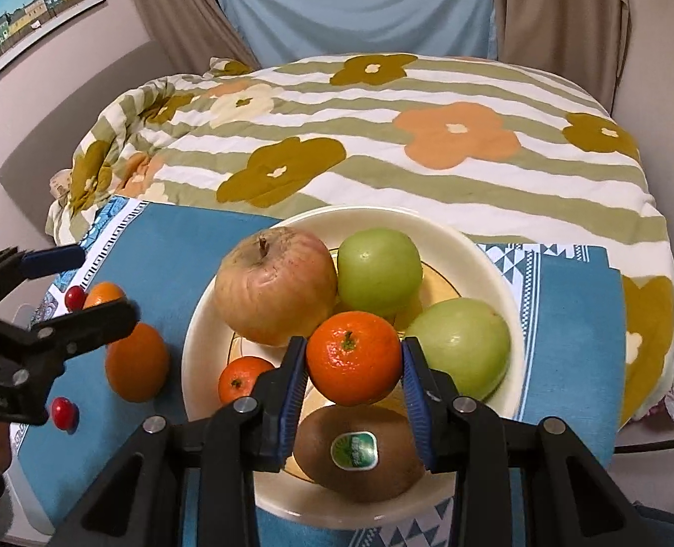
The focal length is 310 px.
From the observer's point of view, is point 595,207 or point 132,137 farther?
point 132,137

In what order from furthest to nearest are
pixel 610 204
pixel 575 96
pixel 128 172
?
pixel 128 172 → pixel 575 96 → pixel 610 204

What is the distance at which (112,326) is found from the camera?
0.358ft

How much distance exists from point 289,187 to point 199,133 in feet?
1.893

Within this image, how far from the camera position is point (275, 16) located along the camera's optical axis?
109.0cm

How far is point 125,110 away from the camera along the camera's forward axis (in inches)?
32.20

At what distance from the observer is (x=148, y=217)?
1.138 feet

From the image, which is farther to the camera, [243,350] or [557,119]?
[557,119]

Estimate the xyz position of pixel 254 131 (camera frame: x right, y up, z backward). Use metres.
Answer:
(-0.239, 0.404, -0.790)

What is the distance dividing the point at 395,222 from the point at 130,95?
1.237 m

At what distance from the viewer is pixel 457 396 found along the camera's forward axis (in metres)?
0.078

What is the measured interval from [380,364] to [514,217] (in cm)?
45.1

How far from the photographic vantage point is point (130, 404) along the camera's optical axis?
200mm

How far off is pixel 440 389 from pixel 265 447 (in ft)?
0.172

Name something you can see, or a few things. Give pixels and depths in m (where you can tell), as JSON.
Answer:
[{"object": "small mandarin", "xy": [354, 358], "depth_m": 0.099}, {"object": "light blue sheet", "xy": [351, 3]}, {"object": "cream bowl", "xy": [496, 273], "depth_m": 0.159}]

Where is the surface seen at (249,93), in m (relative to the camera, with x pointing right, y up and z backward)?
(-0.320, 0.640, -0.930)

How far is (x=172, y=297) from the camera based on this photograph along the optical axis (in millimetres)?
255

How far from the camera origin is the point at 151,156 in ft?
3.028
